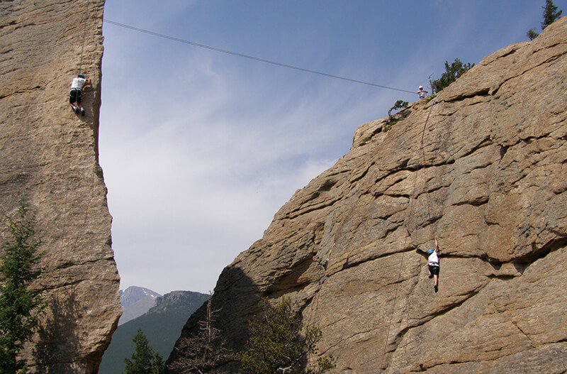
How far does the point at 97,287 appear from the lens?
16016 millimetres

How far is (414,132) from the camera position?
2309 cm

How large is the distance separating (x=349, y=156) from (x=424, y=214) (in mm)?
9671

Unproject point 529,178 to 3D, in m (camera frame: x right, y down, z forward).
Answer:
(9.01, -0.31, 16.36)

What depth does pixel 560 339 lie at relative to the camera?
1283cm

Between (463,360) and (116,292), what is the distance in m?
12.2

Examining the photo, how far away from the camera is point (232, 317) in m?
27.2

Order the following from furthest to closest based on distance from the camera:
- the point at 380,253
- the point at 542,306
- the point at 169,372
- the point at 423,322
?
the point at 169,372 > the point at 380,253 > the point at 423,322 > the point at 542,306

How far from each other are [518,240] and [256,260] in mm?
16458

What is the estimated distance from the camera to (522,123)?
17.7m

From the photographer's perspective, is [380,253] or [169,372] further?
[169,372]

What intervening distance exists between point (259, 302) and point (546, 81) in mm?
18303

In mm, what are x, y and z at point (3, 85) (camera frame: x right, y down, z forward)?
(-13110, -4740, 20844)

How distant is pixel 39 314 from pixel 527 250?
55.7 ft

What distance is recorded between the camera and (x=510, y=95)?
19.1 meters

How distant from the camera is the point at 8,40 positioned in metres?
22.8

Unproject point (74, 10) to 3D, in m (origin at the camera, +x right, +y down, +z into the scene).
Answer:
(-10.82, -9.12, 23.03)

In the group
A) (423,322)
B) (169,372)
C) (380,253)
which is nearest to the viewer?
(423,322)

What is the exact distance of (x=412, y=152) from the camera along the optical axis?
883 inches

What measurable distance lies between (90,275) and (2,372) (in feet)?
12.7

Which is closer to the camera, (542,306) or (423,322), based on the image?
(542,306)

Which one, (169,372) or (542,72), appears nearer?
(542,72)

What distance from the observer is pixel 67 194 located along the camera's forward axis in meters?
17.8
